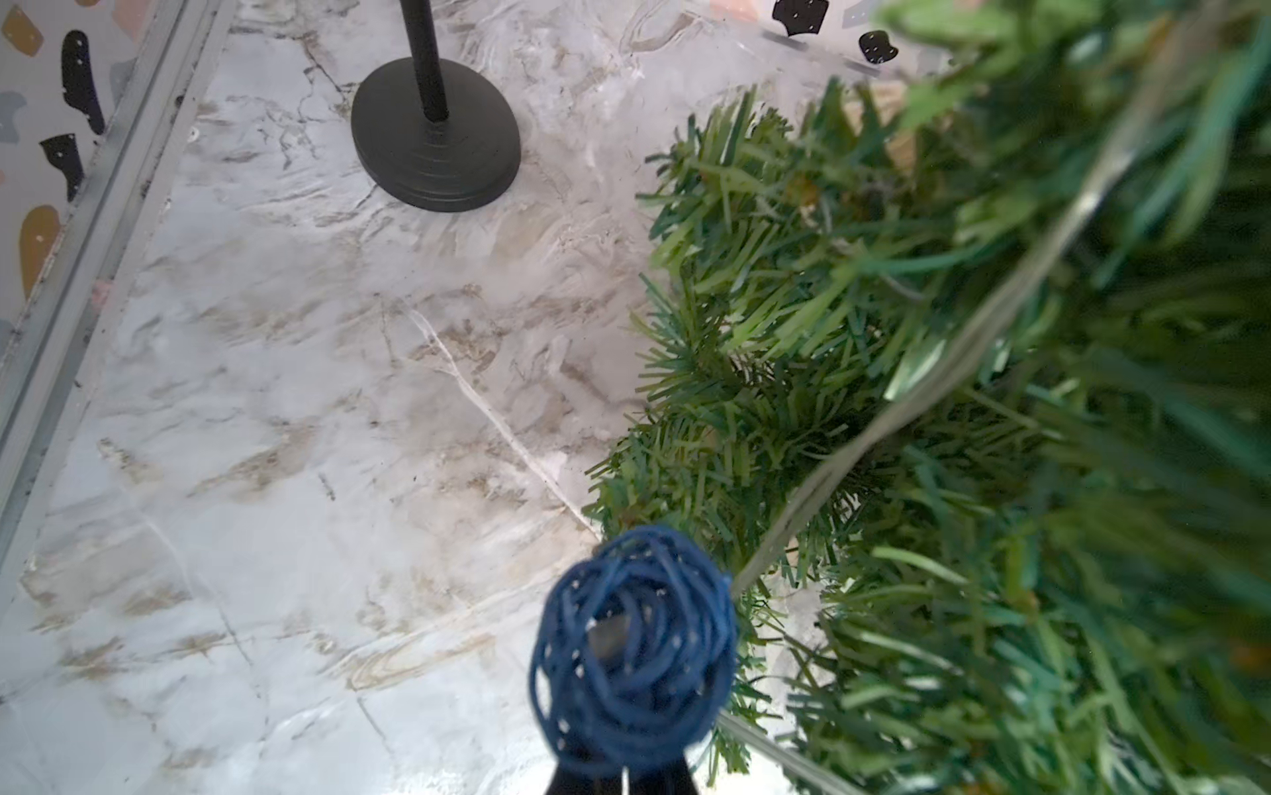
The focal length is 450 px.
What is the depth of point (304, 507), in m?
0.255
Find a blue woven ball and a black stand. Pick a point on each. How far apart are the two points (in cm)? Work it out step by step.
Blue woven ball: at (633, 707), depth ~ 6.9 cm
Black stand: at (434, 122), depth ~ 31.3 cm
Gap in the image plane ~ 27.1 cm
Depth gap = 31.3 - 6.9 = 24.4 cm
Straight-line distance = sqrt(gap in the image plane**2 + depth gap**2) = sqrt(27.1**2 + 24.4**2) = 36.5 cm
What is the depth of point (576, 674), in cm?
7.3
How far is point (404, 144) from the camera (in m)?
0.305
